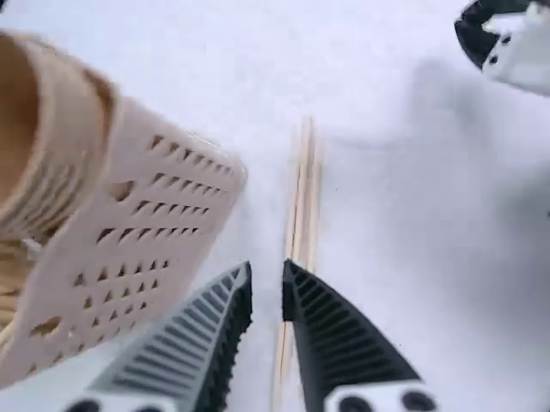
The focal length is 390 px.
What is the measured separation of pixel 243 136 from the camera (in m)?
0.307

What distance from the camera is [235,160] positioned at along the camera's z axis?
28.3 centimetres

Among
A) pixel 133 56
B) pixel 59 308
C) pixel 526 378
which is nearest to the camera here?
pixel 59 308

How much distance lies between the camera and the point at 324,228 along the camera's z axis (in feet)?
0.926

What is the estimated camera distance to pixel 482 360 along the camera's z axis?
9.75 inches

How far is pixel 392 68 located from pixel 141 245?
0.211m

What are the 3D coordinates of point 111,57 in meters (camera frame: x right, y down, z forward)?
(-0.150, -0.138, 0.355)

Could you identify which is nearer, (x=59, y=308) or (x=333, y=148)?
(x=59, y=308)

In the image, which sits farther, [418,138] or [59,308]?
[418,138]

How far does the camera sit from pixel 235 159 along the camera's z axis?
28.4 centimetres

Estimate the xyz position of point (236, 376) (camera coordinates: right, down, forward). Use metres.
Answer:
(-0.030, 0.128, 0.296)

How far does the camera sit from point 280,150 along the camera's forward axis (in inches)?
11.71

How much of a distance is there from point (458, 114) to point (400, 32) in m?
0.076

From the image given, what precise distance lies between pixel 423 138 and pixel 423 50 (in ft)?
0.214

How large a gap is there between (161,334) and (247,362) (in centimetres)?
21.7

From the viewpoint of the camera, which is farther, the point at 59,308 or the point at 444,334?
the point at 444,334

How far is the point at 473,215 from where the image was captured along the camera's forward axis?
0.837 ft

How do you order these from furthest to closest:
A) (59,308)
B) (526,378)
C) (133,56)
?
1. (133,56)
2. (526,378)
3. (59,308)

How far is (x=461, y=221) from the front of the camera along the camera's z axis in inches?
10.11

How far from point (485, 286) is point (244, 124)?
205 millimetres

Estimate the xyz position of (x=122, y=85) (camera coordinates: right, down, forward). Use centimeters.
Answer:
(-13.6, -10.9, 34.5)

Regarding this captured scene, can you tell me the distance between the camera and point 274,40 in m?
0.309

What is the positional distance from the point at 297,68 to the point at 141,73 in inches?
5.55
